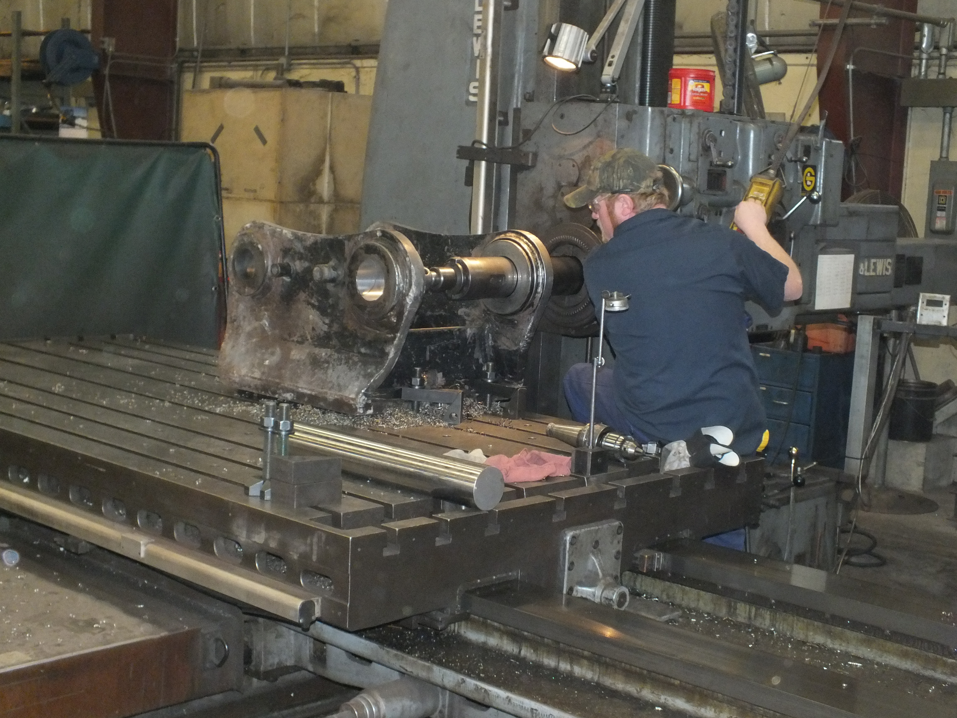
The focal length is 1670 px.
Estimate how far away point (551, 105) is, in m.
5.359
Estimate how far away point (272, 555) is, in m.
3.698
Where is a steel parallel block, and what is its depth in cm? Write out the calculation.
Position in the image: (307, 469)
Endpoints: (273, 469), (342, 469)
Size in the image = 342 - 273 = 69 px
Actual size ≈ 15.2 cm
Depth = focal length × actual size / size in the image = 1670 × 15.2 / 69 = 367.9 cm
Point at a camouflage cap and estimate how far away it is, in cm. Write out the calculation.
Position in the image: (615, 176)
Endpoints: (565, 197), (654, 161)
Size in the image = √((654 - 565)² + (197 - 161)²) = 96 px
Actual size ≈ 27.1 cm
Depth = focal length × actual size / size in the image = 1670 × 27.1 / 96 = 471.4 cm
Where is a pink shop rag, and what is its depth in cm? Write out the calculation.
Position in the image: (530, 465)
Endpoints: (486, 464), (570, 465)
Size in the image = √((570 - 486)² + (465 - 464)²) = 84 px
Actual size ≈ 20.7 cm
Depth = focal length × actual size / size in the image = 1670 × 20.7 / 84 = 411.5 cm
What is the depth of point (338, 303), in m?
4.641
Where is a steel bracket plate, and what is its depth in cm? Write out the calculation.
Position in the image: (590, 557)
Endpoints: (571, 594), (612, 520)
Size in the image = √((612 - 571)² + (594 - 520)²) = 85 px
Actual size ≈ 20.3 cm
Depth = focal length × actual size / size in the image = 1670 × 20.3 / 85 = 398.8 cm
